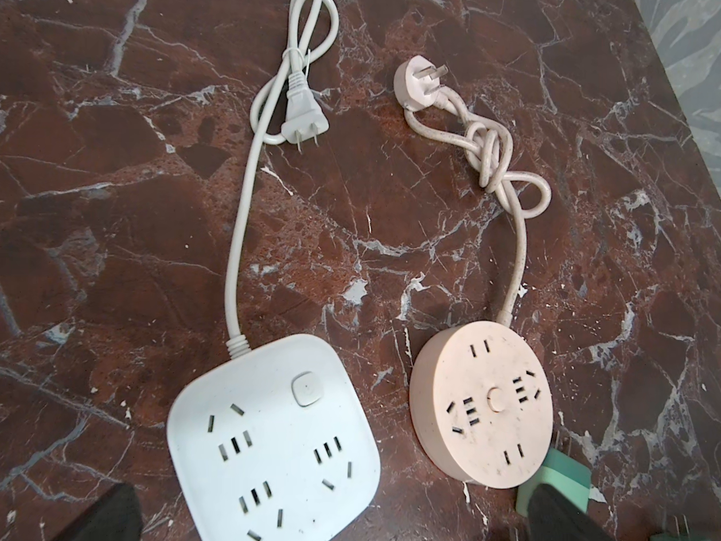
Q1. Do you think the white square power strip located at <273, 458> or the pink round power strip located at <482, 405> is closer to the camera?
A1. the white square power strip

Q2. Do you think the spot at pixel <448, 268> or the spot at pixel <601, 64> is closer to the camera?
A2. the spot at pixel <448, 268>

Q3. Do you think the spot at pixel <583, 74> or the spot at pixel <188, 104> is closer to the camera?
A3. the spot at pixel <188, 104>

